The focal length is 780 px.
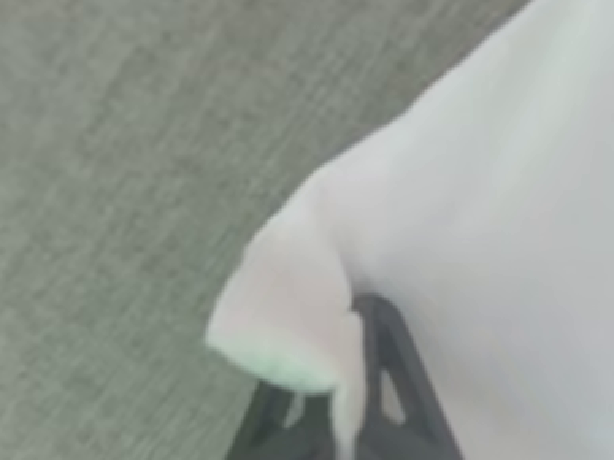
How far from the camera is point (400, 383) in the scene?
0.286 ft

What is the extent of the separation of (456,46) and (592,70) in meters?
0.016

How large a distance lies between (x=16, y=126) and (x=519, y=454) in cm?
7.8

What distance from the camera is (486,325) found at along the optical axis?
9.8 cm

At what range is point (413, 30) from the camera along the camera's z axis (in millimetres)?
89

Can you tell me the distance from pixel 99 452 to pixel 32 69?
0.054m

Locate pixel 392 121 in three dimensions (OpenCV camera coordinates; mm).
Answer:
(10, -13, 93)

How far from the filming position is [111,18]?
0.314ft

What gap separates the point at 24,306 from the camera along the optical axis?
0.359 ft

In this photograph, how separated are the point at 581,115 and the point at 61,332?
7.4cm

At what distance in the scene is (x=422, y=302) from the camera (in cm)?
9.9

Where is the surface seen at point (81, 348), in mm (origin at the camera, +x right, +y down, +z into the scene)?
(-31, 16, 109)

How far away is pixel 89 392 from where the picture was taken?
111 mm

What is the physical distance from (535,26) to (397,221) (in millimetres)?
28

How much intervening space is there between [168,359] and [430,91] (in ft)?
0.165

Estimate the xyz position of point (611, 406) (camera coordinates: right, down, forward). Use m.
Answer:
(0.040, 0.023, 0.098)

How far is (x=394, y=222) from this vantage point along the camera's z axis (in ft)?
0.317

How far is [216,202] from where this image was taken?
10.0 centimetres
